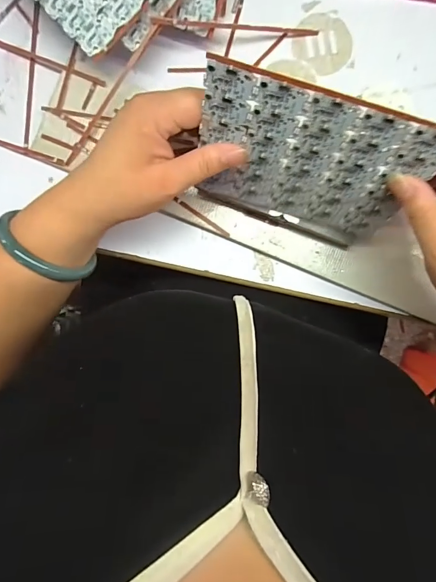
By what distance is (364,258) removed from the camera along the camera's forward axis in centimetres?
31.5

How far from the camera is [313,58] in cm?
32.1

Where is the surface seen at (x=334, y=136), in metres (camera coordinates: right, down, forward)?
(0.071, -0.093, 0.212)

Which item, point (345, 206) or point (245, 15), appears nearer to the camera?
point (345, 206)

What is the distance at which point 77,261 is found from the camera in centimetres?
27.3

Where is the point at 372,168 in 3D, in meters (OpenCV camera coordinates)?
(0.100, -0.079, 0.228)

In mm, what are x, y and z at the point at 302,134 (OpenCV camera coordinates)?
(52, -96, 217)

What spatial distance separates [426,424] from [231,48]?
33.4 centimetres

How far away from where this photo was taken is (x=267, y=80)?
0.19 m

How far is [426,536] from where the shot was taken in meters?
0.19

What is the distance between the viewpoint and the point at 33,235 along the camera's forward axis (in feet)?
0.83

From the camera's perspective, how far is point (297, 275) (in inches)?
13.06

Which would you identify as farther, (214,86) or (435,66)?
(435,66)

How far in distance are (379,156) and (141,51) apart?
21.0 centimetres

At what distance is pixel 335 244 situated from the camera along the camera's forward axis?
0.32 meters

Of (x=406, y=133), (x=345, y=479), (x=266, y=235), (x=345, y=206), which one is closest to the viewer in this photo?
(x=406, y=133)

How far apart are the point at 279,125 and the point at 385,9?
0.715ft

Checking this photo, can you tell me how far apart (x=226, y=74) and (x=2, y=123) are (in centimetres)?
23.3

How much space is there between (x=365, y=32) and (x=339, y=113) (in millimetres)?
193

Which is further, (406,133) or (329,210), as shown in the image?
(329,210)

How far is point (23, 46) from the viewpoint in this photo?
317mm

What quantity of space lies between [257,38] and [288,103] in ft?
0.56

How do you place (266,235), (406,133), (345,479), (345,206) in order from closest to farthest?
(406,133), (345,479), (345,206), (266,235)
